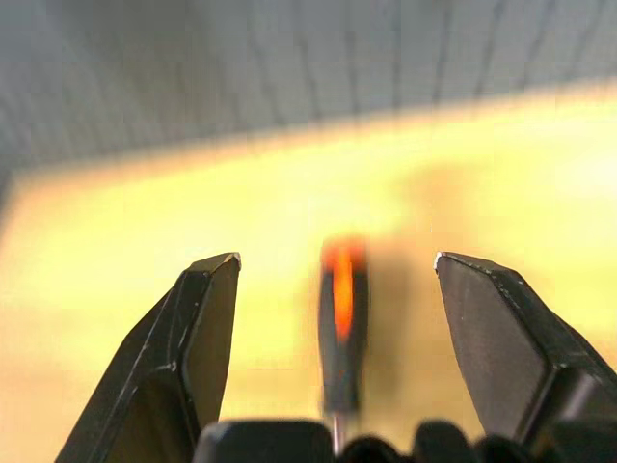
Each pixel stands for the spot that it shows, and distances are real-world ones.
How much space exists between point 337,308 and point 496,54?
0.17m

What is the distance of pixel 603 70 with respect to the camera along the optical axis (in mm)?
231

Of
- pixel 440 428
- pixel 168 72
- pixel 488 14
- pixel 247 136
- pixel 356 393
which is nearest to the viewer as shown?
pixel 440 428

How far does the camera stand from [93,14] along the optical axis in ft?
0.66

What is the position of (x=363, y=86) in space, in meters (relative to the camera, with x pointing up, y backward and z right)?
(0.093, -0.238, 0.035)

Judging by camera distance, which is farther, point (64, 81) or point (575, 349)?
point (64, 81)

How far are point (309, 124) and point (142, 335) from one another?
0.22m

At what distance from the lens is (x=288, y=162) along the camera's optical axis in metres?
0.27

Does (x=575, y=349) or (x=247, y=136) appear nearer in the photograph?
(x=575, y=349)

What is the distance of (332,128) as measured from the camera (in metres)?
0.27

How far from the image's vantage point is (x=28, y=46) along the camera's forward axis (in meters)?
0.22

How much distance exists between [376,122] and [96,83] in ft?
0.60

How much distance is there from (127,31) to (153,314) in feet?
0.66

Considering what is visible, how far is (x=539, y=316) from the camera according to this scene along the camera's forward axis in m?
0.07

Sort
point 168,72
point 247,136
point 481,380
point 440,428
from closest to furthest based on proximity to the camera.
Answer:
point 440,428 < point 481,380 < point 168,72 < point 247,136

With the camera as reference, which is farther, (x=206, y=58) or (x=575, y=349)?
(x=206, y=58)

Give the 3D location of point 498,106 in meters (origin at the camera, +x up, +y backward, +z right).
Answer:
(0.083, -0.245, 0.124)

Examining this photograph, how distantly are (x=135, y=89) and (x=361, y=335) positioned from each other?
20.5cm

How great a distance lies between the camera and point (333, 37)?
21.0cm

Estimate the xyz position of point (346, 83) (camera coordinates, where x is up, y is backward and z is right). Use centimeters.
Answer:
(9.4, -23.6, 2.4)

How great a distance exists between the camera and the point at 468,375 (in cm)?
8.6

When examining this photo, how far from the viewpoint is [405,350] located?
186 millimetres

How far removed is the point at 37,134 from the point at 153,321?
0.938 ft
